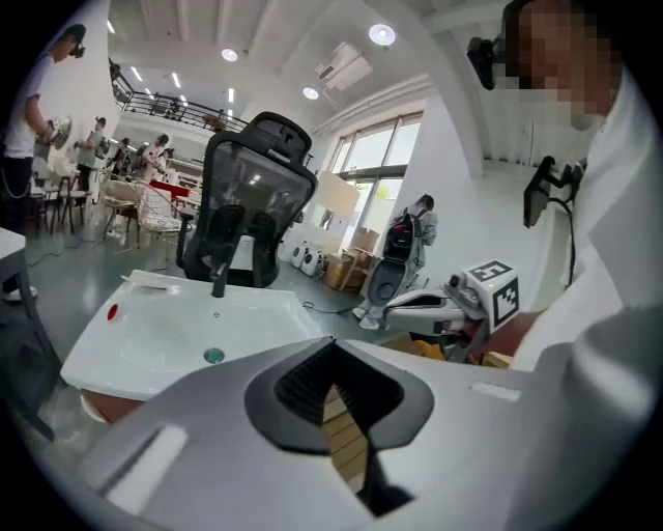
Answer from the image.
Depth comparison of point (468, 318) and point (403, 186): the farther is point (403, 186).
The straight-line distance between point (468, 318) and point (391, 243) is 1.37 meters.
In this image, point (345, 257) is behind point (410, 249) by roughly 1.27 meters.
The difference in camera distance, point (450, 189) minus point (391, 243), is 0.40 meters.
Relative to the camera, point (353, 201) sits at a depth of 3.35 meters.
